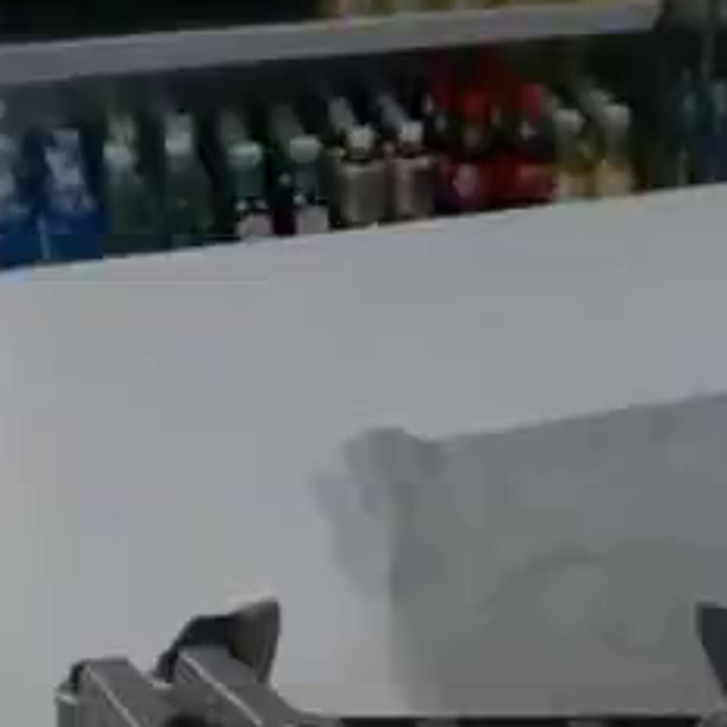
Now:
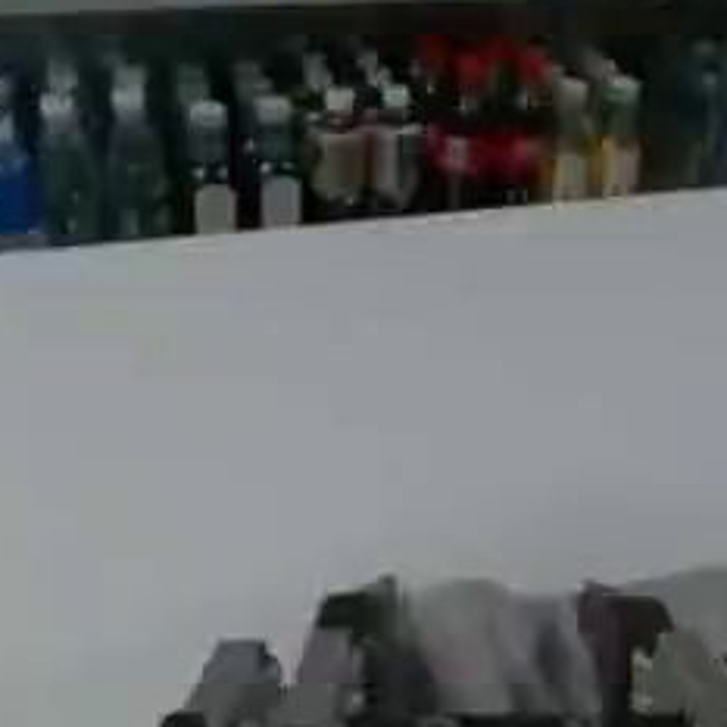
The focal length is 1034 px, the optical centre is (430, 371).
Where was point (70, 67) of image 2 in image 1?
[128, 119]
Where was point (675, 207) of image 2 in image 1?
[583, 213]
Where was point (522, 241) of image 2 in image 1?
[464, 241]
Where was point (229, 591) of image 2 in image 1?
[250, 450]
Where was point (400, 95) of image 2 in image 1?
[414, 130]
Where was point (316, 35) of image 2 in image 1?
[339, 82]
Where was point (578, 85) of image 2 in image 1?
[573, 115]
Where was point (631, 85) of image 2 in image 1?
[622, 112]
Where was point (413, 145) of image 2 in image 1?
[427, 174]
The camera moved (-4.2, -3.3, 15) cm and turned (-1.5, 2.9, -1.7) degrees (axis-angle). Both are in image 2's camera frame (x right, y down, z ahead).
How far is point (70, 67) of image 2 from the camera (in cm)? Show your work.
Match in image 1: (128, 119)
Lens distortion: small
Without the rotation = (128, 119) rotated by (1.5, -2.9, 1.7) degrees = (76, 76)
Shift in y = 76 - 67 = 9 px, too small to triangulate
Depth ≈ 114.2 cm
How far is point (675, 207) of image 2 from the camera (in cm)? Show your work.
Match in image 1: (583, 213)
Lens distortion: small
Without the rotation = (583, 213) rotated by (1.5, -2.9, 1.7) degrees = (535, 190)
Shift in x = 535 - 675 = -140 px
Pixels from centre = 535 - 430 = 105 px
Depth = (focal length × move right - pixels from centre × move ahead) / shift = (1034 × (-4.2) - 105 × 15) / (-140) = (-4342.8 - 1575) / (-140) = -5917.8 / (-140) = 42.3 cm
